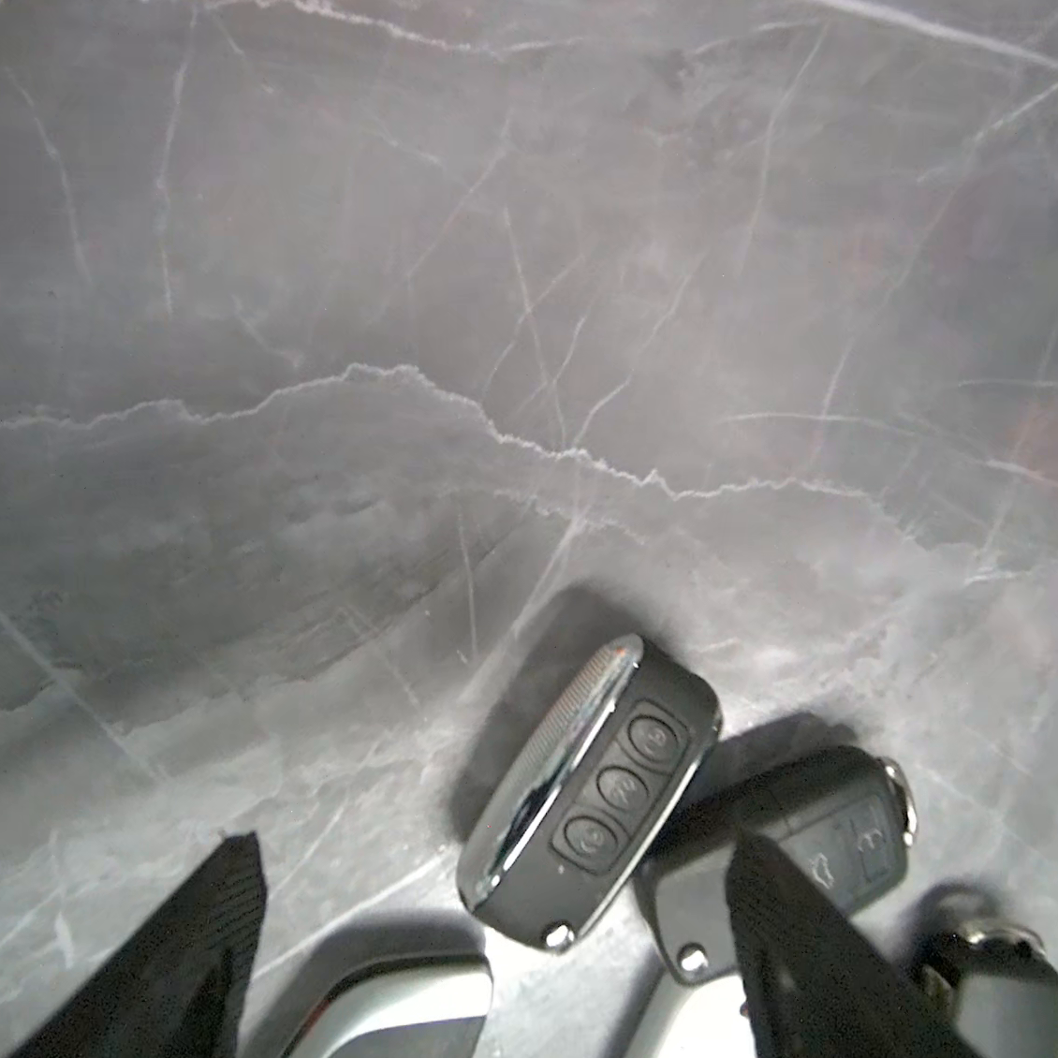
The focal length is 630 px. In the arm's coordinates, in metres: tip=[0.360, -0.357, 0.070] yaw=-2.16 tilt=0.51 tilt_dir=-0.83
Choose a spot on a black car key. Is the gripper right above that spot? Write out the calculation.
Black car key: at (584, 798)
Where the gripper would land: (480, 745)
Error right in the picture: about 0.022 m
Error up in the picture: about -0.007 m
Picture right, in the arm's axes = (cos(yaw), sin(yaw)) = (cos(-2.16), sin(-2.16)) = (-0.556, -0.831)
Picture up, in the arm's axes = (-sin(yaw), cos(yaw)) = (0.831, -0.556)
Move = error right * picture right + error up * picture up = 0.022 * (-0.556, -0.831) + (-0.007) * (0.831, -0.556) = (-0.018, -0.014) m
Target = tip + move = (0.360, -0.357) + (-0.018, -0.014) = (0.342, -0.371) m
Distance to move = sqrt((-0.018)^2 + (-0.014)^2) = 0.023 m
Lined up (within 0.02 m)? 0.023 >= 0.02, so no
